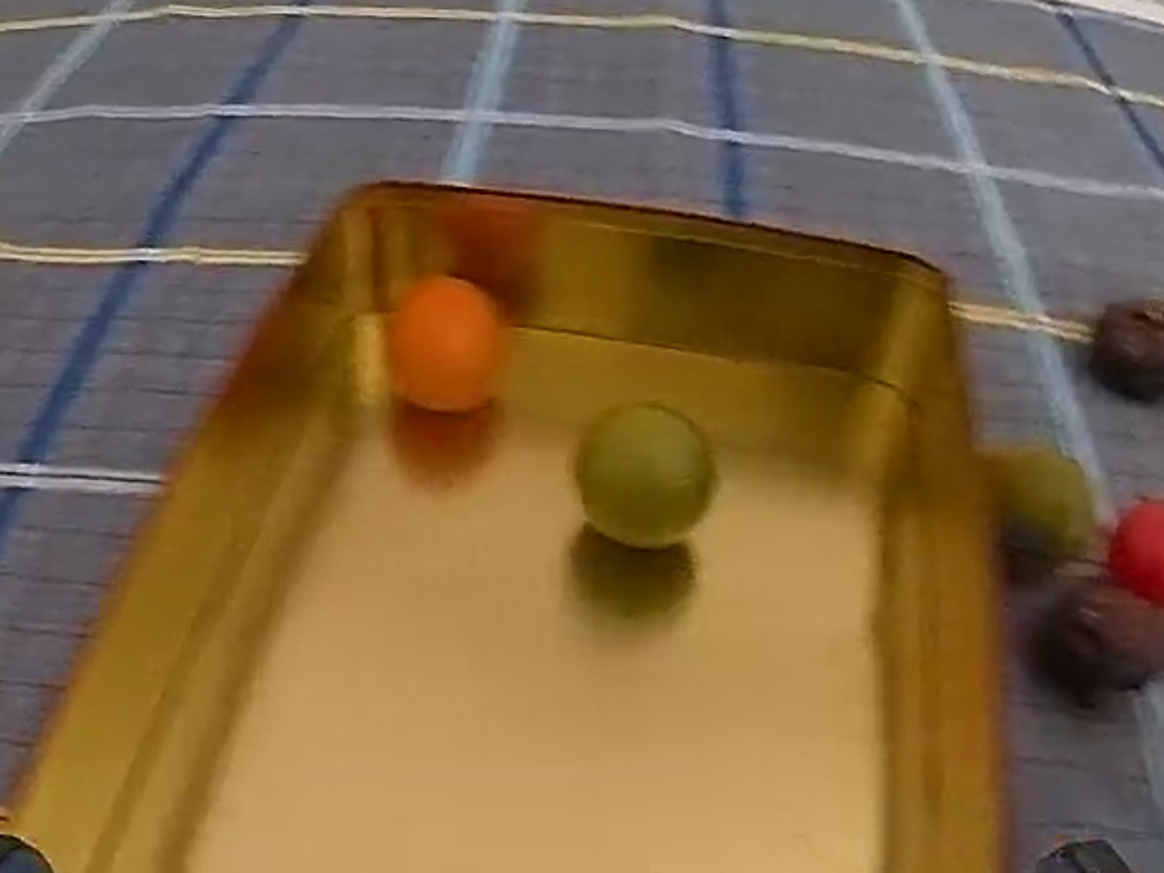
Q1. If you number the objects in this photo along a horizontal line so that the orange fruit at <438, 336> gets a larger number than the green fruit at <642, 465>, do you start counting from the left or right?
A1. right

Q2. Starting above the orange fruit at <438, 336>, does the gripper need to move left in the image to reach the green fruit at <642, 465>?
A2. no

